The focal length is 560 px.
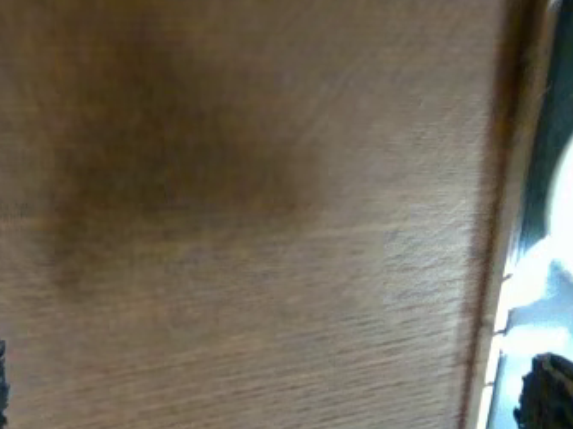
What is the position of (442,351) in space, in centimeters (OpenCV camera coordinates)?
(3.9, 3.4, 14.3)

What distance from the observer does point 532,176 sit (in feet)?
0.41

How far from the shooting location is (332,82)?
0.367ft

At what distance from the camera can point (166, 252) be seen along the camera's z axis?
114 millimetres

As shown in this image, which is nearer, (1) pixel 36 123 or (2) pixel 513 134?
(1) pixel 36 123

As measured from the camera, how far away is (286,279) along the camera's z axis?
0.12 metres

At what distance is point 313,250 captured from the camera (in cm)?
12.3

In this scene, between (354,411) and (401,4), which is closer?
(401,4)

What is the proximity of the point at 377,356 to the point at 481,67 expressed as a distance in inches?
2.83

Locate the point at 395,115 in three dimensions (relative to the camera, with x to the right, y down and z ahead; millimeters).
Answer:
(23, -21, 118)

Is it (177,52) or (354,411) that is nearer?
(177,52)

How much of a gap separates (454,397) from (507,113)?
0.07 metres

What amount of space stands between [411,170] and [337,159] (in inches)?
0.70

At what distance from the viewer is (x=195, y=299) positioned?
0.392 ft

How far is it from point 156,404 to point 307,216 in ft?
0.18

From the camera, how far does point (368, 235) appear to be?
0.13m

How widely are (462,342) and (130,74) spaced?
103 millimetres

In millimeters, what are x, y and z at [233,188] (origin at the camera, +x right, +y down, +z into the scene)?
(-11, -5, 114)

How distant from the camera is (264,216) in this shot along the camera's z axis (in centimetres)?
11.7

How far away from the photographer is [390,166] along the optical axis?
122 millimetres

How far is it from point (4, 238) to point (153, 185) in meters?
0.03
